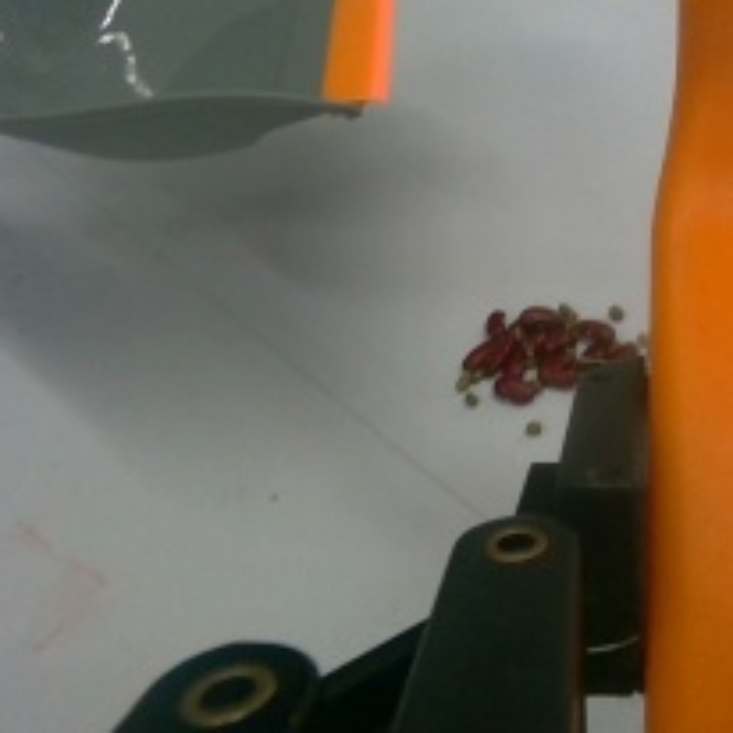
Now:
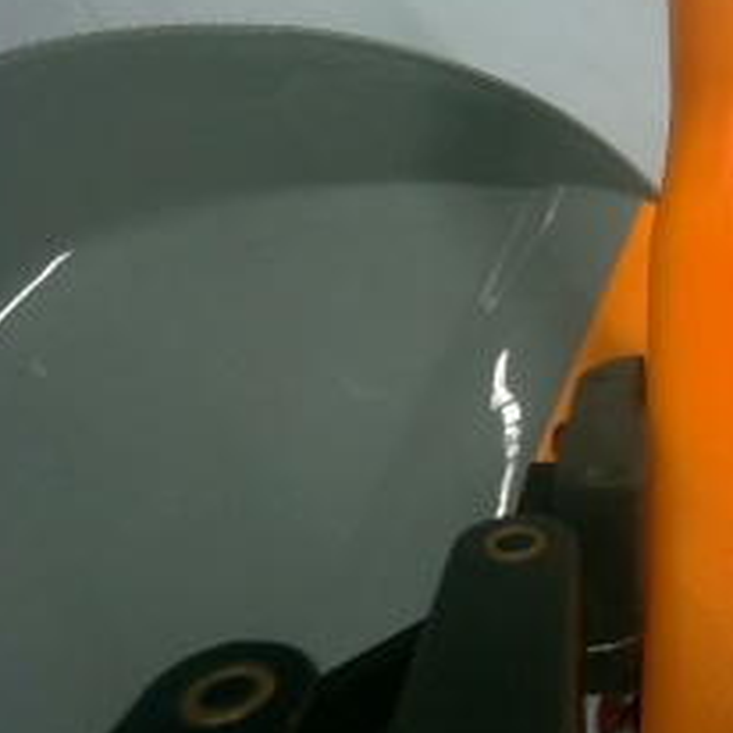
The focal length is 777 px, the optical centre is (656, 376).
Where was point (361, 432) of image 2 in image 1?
[286, 351]
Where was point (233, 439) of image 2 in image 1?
[216, 370]
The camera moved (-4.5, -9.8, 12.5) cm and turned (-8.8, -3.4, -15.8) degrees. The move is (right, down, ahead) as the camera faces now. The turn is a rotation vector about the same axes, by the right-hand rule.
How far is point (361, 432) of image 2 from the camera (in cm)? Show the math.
Match in image 1: (286, 351)
Lens distortion: small
Corrected for the turn = (286, 351) rotated by (8.8, 3.4, 15.8) degrees = (369, 139)
Shift in y = 139 - 432 = -293 px
Pixels from centre = 139 - 376 = -237 px
Depth = (focal length · move down - pixels from centre · move ahead) / shift = (777 · (-9.8) - (-237) · 12.5) / (-293) = (-7614.6 - (-2962.5)) / (-293) = -4652.1 / (-293) = 15.9 cm
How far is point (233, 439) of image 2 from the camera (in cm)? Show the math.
Match in image 1: (216, 370)
Lens distortion: small
Corrected for the turn = (216, 370) rotated by (8.8, 3.4, 15.8) degrees = (299, 140)
Shift in y = 140 - 439 = -299 px
Pixels from centre = 140 - 376 = -236 px
Depth = (focal length · move down - pixels from centre · move ahead) / shift = (777 · (-9.8) - (-236) · 12.5) / (-299) = (-7614.6 - (-2950)) / (-299) = -4664.6 / (-299) = 15.6 cm
